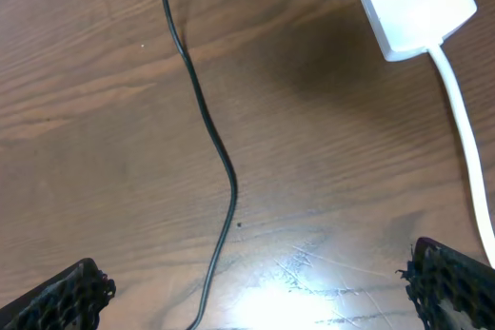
Tell me the sideways distance I'd have to cover to line up with the white adapter at 415,18.
A: 0.121 metres left
B: 0.121 metres right
Answer: B
How far past the fingertips, in the pointing direction, is the white adapter at 415,18?
A: 0.051 metres
B: 0.314 metres
C: 0.171 metres
D: 0.094 metres
Answer: C
Homework: in the wrist camera image, how far above or below the gripper axis is the white adapter at 415,18?
A: 0.074 metres up
B: 0.074 metres down
Answer: A
